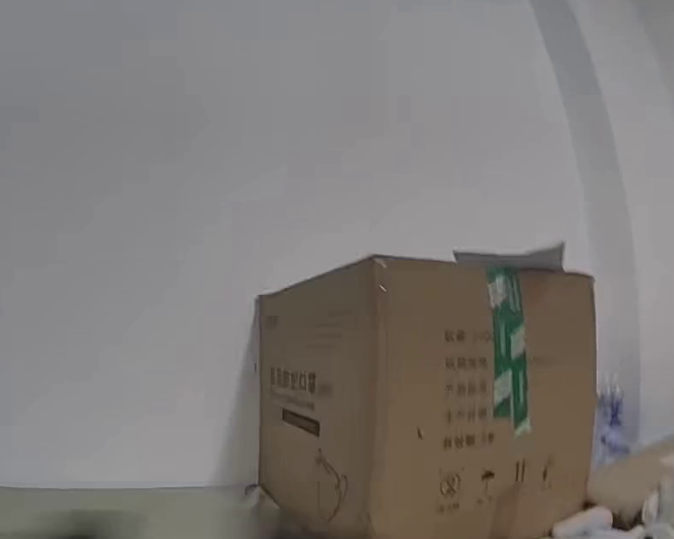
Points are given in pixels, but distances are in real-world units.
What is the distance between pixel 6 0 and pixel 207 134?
76.6 cm

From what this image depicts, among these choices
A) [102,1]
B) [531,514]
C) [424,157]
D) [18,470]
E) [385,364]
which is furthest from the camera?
[424,157]

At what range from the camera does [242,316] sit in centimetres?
126.3

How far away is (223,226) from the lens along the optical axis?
1.278 m

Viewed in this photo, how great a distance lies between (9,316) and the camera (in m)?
0.988

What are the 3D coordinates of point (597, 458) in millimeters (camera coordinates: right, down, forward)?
(628, 396, 1001)

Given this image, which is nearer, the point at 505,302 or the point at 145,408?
the point at 505,302

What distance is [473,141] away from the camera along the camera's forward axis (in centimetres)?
175.1

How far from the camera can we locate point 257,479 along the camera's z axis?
120.9 cm

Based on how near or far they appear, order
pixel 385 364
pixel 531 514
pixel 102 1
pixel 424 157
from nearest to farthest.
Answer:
pixel 385 364
pixel 531 514
pixel 102 1
pixel 424 157

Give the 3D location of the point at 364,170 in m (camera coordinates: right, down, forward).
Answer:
(0.091, -0.301, 1.508)

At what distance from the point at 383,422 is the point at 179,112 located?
100.3 centimetres

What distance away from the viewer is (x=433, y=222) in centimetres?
159.9

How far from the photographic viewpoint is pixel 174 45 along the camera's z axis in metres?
1.304

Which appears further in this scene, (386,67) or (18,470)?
(386,67)

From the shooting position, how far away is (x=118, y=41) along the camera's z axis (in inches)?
48.41

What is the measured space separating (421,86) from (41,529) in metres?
1.719

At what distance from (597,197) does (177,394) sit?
1874 mm

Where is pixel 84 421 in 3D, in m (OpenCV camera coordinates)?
(-0.599, 0.372, 1.033)

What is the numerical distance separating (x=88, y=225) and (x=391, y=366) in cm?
84.3

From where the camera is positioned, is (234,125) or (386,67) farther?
(386,67)

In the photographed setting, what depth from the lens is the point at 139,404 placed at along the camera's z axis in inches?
43.43

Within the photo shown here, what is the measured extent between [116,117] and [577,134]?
6.232 feet
